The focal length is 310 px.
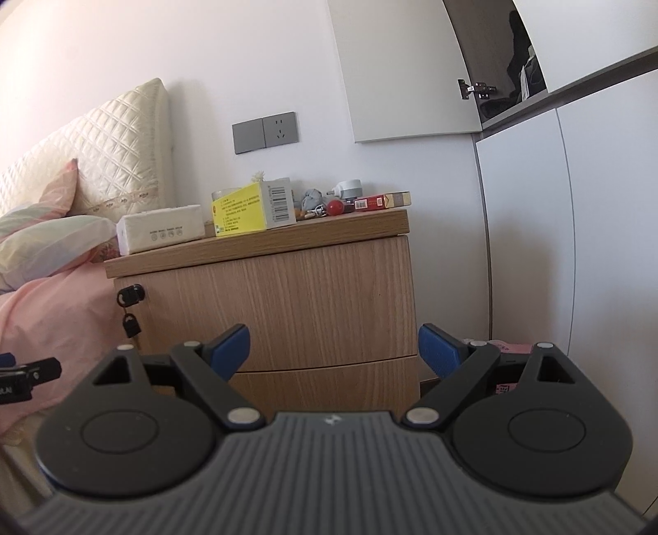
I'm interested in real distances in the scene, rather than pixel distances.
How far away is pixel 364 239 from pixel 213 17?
904 millimetres

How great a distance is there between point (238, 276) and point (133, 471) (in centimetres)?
31.2

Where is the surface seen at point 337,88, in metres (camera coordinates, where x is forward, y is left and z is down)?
(0.724, -0.006, -0.439)

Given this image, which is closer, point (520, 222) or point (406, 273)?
point (406, 273)

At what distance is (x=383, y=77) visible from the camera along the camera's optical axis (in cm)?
69.5

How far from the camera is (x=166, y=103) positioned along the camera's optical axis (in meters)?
0.701

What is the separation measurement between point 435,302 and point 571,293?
413 mm

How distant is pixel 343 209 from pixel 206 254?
289 mm

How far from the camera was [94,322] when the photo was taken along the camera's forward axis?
362mm

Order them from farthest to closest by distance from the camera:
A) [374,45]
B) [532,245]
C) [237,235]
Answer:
[374,45], [532,245], [237,235]

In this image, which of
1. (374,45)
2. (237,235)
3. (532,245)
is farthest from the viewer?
(374,45)

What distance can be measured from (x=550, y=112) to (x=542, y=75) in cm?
13.7

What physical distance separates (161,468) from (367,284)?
300mm

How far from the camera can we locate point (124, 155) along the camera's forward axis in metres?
0.620

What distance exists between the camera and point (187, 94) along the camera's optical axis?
0.726 m

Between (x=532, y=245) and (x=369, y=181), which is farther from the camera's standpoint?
(x=369, y=181)

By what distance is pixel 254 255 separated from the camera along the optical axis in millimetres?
325

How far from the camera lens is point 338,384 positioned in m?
0.348

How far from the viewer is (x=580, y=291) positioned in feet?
1.327

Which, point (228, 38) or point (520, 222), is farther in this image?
point (228, 38)

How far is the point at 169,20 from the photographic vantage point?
0.673m

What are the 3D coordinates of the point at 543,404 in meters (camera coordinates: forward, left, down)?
(0.051, -0.047, 0.034)

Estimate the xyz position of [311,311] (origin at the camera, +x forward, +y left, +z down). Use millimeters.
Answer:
(337, 26, 63)
